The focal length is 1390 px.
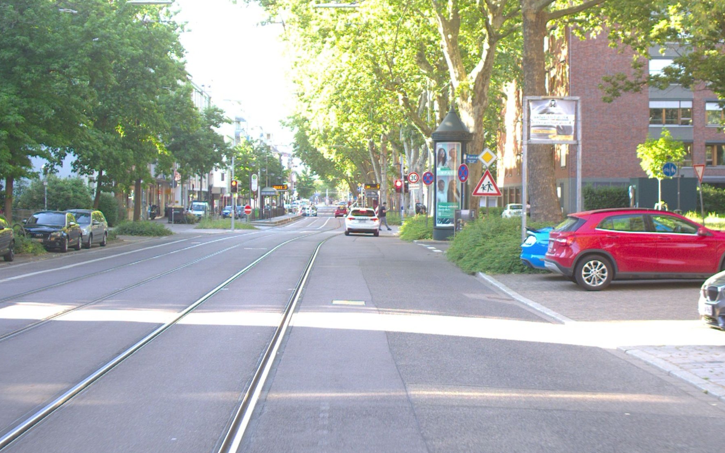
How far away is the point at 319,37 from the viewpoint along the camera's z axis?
7041 centimetres

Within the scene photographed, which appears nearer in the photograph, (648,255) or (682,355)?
(682,355)

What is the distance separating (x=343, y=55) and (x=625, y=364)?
5032 cm

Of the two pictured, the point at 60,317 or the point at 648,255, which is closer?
the point at 60,317

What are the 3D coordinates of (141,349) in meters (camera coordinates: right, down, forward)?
(-2.33, 1.28, 14.64)

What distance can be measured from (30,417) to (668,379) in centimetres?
628

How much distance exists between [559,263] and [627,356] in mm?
11057

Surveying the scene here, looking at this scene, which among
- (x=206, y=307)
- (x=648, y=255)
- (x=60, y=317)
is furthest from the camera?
(x=648, y=255)

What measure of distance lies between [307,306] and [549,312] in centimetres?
412

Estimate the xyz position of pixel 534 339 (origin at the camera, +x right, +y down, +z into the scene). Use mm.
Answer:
(2051, 1342, 16661)

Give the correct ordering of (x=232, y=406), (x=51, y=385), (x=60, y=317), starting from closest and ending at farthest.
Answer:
(x=232, y=406)
(x=51, y=385)
(x=60, y=317)

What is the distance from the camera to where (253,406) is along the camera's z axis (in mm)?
10760

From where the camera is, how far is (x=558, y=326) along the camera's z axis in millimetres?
19021

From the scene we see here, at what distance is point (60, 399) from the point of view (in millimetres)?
10763

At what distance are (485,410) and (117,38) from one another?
3488 cm

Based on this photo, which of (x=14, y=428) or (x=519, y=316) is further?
(x=519, y=316)

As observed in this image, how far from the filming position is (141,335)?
15.9 m

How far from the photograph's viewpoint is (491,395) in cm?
1131

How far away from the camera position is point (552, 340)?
55.1 ft

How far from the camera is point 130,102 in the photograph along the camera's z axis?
61.0 m

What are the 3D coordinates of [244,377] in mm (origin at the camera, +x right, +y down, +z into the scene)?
(-1027, 1311, 12164)

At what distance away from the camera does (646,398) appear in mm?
11696

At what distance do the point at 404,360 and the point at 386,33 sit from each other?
170 feet
